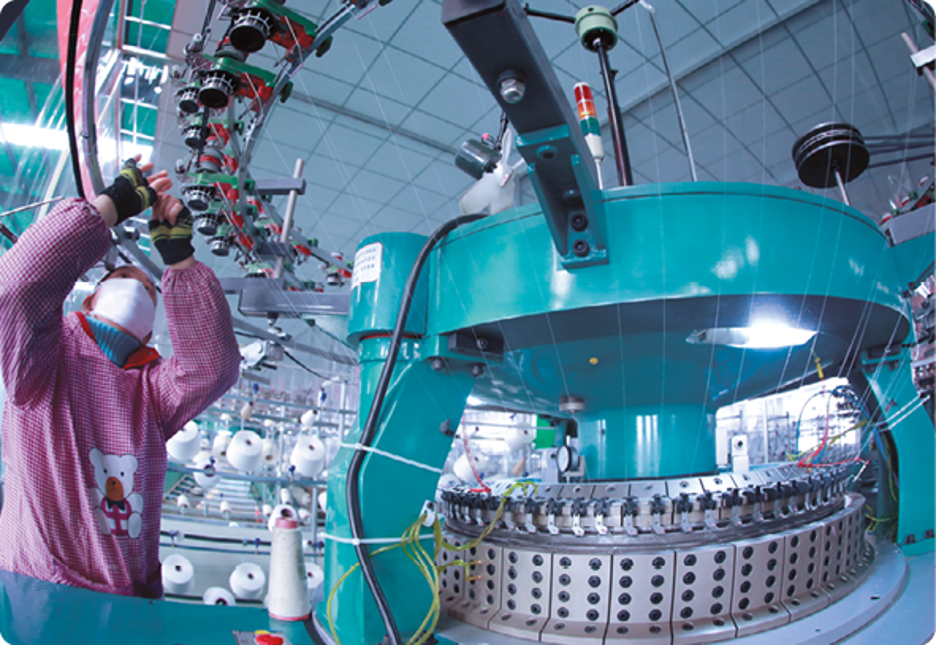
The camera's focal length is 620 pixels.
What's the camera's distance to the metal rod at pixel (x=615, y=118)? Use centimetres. 143.7 cm.
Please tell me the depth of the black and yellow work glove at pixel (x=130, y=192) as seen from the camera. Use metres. 1.194 m.
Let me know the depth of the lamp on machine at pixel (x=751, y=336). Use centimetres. 135.1 cm.
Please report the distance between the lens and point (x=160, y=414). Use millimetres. 1516 mm.
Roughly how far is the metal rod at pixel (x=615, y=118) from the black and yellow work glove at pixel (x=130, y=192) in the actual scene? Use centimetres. 105.3 cm.
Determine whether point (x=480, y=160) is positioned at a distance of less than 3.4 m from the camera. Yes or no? Yes.
